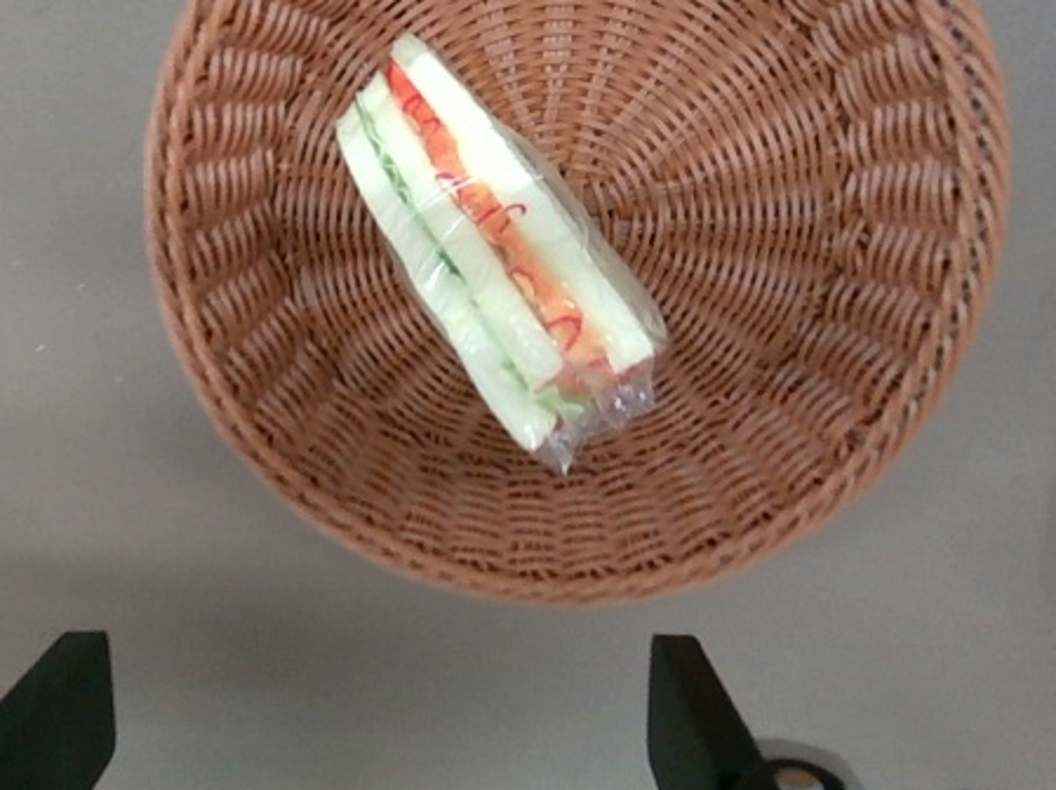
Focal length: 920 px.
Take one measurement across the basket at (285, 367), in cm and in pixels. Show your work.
Actual size ≈ 28.6 cm
Opposite edges: (146, 191), (1005, 191)
Size in the image = 1005 - 146 = 859 px
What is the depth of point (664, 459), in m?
0.38
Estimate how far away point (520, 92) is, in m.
0.34
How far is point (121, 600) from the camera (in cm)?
43.9
